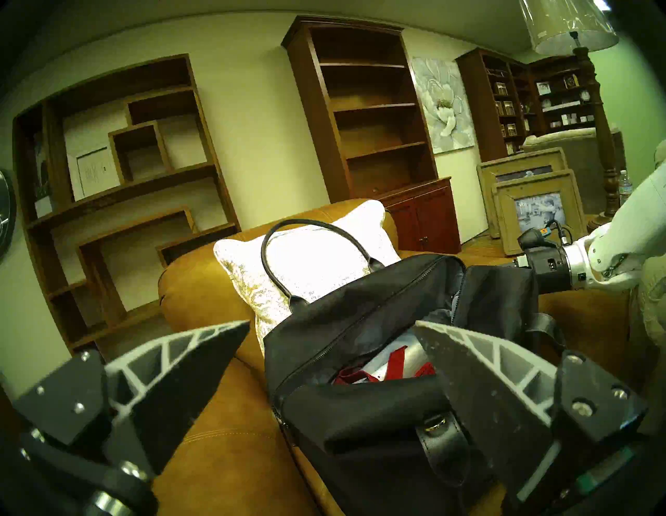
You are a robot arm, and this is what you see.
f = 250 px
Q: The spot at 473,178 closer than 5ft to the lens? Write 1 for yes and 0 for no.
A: 0
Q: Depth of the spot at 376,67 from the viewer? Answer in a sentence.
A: I'd estimate 5.8ft.
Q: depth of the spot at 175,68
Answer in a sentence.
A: The depth is 4.0ft.
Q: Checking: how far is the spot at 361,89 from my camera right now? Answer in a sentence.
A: The depth is 6.5ft.
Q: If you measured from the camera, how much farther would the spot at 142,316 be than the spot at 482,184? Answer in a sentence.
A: It's 0.6ft farther away.
